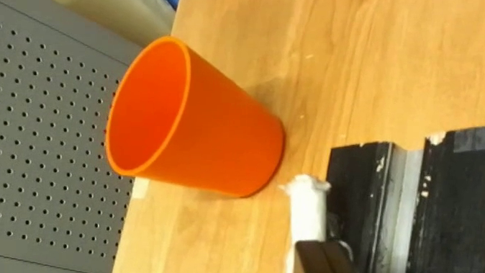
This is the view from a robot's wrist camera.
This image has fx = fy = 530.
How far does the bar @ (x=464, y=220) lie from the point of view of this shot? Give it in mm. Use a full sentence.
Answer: The bar @ (x=464, y=220) has a depth from the camera of 161 millimetres.
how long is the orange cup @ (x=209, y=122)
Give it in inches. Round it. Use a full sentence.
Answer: The maximum extent of the orange cup @ (x=209, y=122) is roughly 4 inches.
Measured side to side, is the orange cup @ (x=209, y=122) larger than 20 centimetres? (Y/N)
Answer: N
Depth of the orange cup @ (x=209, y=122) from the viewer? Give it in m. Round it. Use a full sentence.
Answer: The orange cup @ (x=209, y=122) has a depth from the camera of 0.27 metres.
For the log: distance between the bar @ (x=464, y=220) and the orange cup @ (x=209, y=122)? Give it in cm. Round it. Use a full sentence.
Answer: The actual distance between the bar @ (x=464, y=220) and the orange cup @ (x=209, y=122) is close to 14 centimetres.
